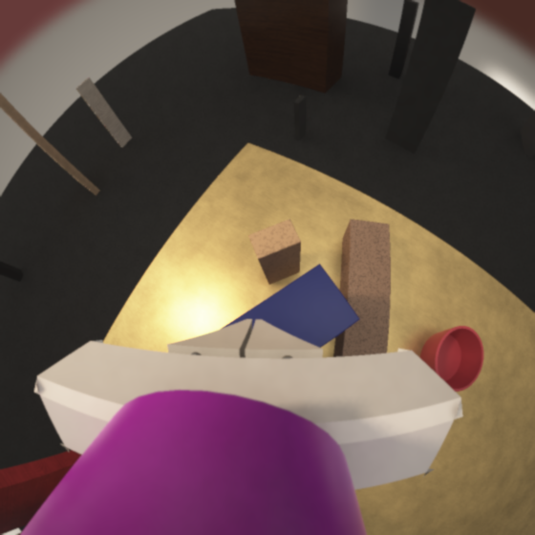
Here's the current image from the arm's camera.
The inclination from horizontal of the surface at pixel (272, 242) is 0 deg.
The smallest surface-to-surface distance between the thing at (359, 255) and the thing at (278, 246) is 70 mm.
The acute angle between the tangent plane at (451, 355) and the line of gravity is 90 deg.
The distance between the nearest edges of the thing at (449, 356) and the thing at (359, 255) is 88 mm.
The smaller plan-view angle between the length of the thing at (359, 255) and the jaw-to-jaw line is 83 deg.
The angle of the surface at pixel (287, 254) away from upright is 0 deg.
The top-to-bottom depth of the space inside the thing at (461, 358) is 57 mm.
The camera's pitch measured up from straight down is 18 deg.
